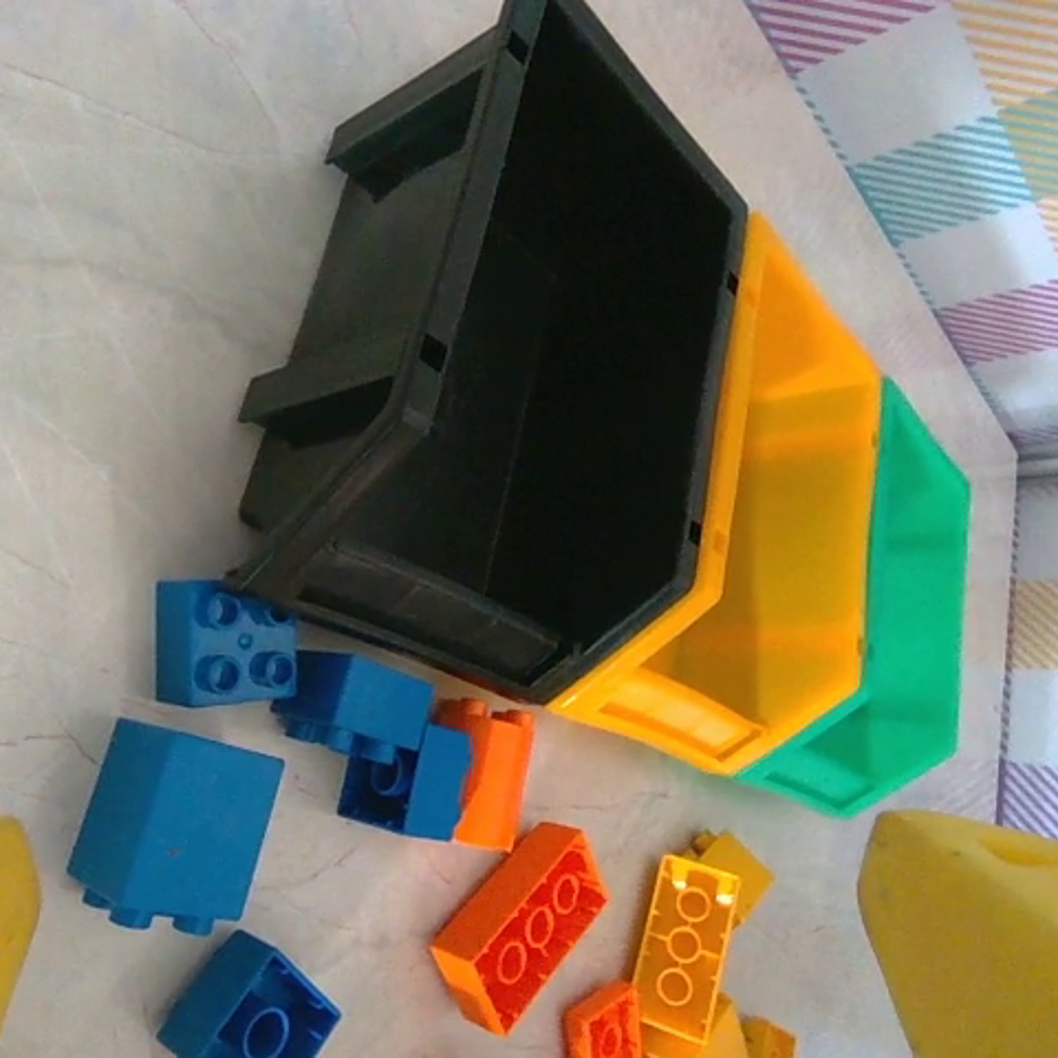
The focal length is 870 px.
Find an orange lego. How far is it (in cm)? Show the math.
Pixel: (508, 937)
Opposite edges: (458, 1002), (584, 838)
Size in pixels = √((584 - 458)² + (1002 - 838)²) = 207 px
Actual size ≈ 6.8 cm
Distance from the camera = focal length × actual size / size in pixels = 870 × 6.8 / 207 = 28.6 cm
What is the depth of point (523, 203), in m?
0.310
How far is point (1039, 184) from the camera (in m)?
0.570
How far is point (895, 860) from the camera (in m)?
0.087
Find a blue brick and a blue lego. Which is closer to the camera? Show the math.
Blue brick: at (360, 706), depth ≈ 23.0 cm
Blue lego: at (175, 825), depth ≈ 19.3 cm
Compare the depths: 19.3 < 23.0
Closer: blue lego
